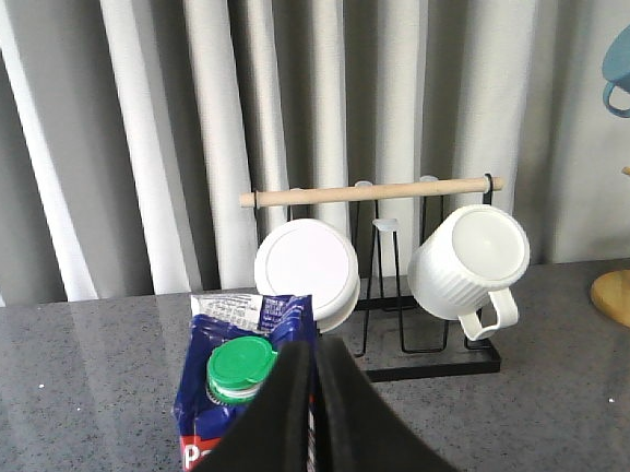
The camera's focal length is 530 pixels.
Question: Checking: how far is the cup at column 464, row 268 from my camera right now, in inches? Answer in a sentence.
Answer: Relative to the camera, the cup at column 464, row 268 sits at a depth of 17.0 inches.

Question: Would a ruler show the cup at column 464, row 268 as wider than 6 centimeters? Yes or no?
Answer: Yes.

